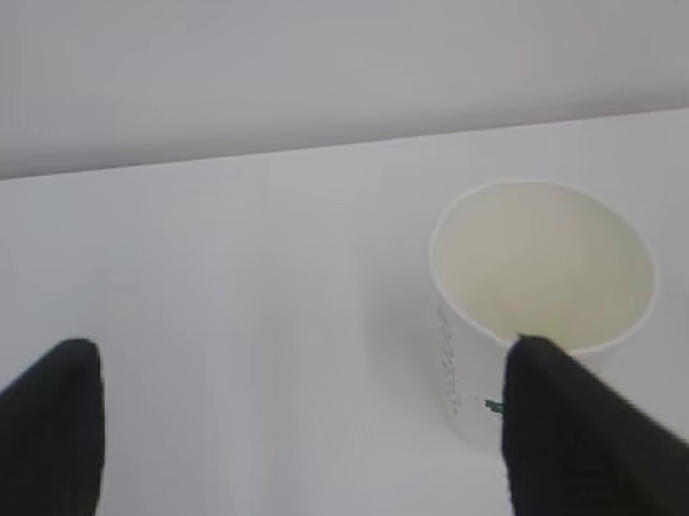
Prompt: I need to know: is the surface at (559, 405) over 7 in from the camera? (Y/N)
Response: N

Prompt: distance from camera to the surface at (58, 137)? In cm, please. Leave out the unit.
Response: 53

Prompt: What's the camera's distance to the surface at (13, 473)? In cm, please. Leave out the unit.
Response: 8

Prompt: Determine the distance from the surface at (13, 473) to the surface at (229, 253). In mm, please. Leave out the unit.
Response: 396

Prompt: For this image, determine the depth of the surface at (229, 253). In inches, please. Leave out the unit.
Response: 19

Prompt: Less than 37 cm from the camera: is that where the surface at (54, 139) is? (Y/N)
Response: N

